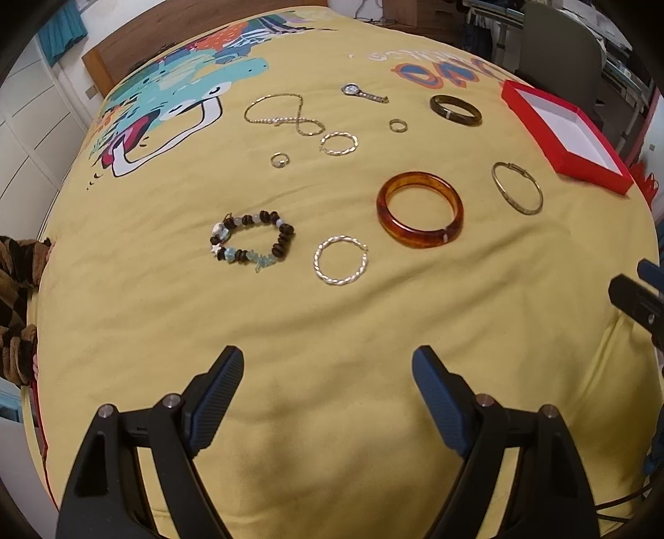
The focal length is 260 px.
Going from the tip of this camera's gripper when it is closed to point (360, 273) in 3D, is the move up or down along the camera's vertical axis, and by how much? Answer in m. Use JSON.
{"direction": "up", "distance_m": 0.040}

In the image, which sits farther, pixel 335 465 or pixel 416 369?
pixel 335 465

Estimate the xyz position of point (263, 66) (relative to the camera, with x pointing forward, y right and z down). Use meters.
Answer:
(0.409, -0.148, -0.478)

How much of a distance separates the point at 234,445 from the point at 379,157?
27.8 centimetres

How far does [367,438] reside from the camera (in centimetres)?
13.8

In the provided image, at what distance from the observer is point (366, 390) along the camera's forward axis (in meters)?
0.151

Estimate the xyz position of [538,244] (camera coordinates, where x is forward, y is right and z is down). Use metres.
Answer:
(0.167, 0.184, -0.032)

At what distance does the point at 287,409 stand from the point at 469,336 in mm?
131

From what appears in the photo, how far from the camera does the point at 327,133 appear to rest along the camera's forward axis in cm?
25.1

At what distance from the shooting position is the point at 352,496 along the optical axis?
0.121 metres

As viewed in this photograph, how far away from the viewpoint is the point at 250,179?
0.770ft

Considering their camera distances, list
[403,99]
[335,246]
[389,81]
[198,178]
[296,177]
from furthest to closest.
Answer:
[389,81] → [403,99] → [198,178] → [296,177] → [335,246]

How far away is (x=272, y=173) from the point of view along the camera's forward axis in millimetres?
234

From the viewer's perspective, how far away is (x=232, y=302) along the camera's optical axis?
0.612ft

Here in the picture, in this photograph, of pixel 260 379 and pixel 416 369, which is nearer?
pixel 416 369

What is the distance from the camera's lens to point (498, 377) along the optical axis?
5.34 inches

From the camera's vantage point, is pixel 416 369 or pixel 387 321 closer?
pixel 416 369

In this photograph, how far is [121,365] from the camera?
0.566 feet

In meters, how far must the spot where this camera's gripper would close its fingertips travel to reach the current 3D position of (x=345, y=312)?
0.045

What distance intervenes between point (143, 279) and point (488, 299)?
1.000 ft

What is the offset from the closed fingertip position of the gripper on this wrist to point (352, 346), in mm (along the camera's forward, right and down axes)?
(33, 16, 9)

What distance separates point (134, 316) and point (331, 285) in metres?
0.192

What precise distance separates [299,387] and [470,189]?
8.64 inches

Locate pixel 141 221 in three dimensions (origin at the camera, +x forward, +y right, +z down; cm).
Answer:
(24.0, -22.5, -7.0)

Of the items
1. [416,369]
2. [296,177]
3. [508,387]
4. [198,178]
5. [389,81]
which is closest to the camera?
[416,369]

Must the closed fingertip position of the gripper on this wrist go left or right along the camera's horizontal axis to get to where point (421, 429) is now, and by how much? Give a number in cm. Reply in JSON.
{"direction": "right", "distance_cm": 5.8}

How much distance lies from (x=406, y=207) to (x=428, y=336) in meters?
0.105
